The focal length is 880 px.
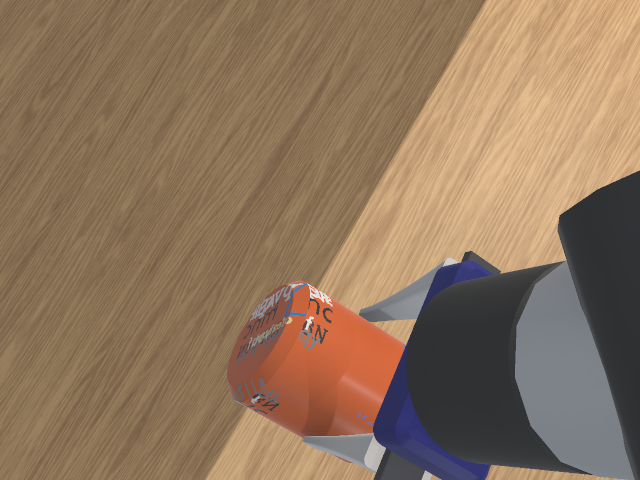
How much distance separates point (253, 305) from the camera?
67.42 inches

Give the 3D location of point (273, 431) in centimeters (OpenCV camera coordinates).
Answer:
(-4.2, 17.4, 79.8)

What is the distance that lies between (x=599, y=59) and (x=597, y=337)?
0.698m

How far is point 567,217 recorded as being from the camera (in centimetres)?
24.9

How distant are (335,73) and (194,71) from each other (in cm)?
29.5

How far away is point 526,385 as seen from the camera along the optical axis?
0.282 meters

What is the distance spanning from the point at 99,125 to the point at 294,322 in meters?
1.472

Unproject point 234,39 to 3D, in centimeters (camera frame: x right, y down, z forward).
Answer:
(-18.0, -42.3, 185.1)

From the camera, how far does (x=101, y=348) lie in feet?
5.573

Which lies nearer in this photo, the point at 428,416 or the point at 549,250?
the point at 428,416

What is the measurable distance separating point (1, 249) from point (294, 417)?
1.450 meters

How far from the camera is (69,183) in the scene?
178.2 cm

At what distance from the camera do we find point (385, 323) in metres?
0.820

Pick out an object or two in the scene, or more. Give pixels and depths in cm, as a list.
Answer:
- jar (312, 364): 43.2 cm

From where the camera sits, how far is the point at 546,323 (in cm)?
27.7

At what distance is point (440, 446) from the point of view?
1.132 ft

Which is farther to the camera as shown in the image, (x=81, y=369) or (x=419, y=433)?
(x=81, y=369)
